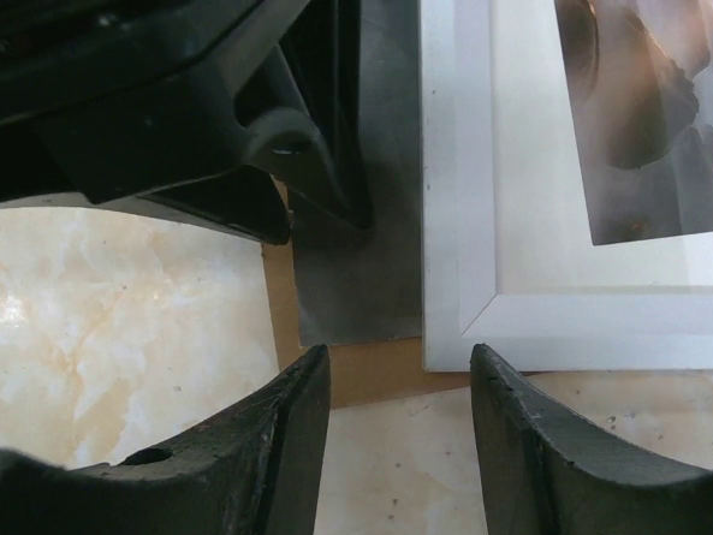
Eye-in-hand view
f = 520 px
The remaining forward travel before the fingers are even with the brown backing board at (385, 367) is 1.8 centimetres.
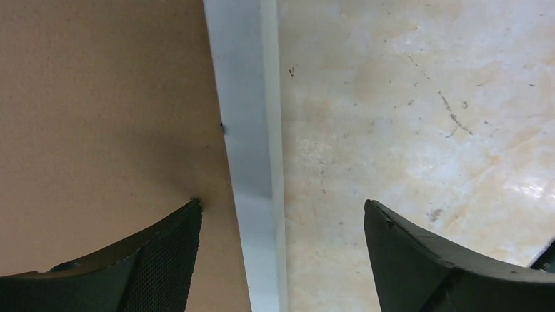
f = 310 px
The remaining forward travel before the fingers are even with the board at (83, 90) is 5.3 centimetres.
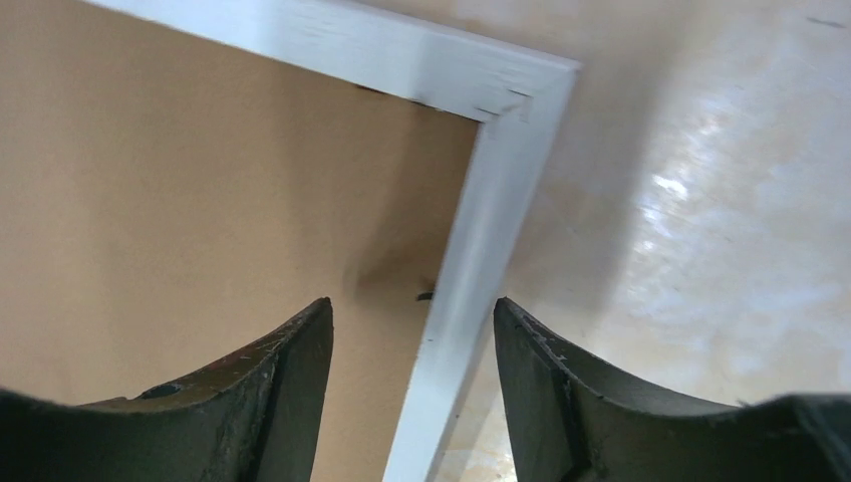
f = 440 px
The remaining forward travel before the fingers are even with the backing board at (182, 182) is 5.4 centimetres.
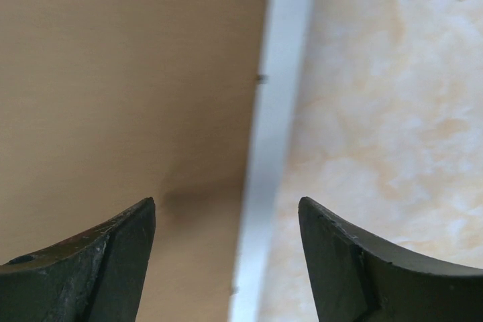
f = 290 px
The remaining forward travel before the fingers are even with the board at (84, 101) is 3.7 centimetres.
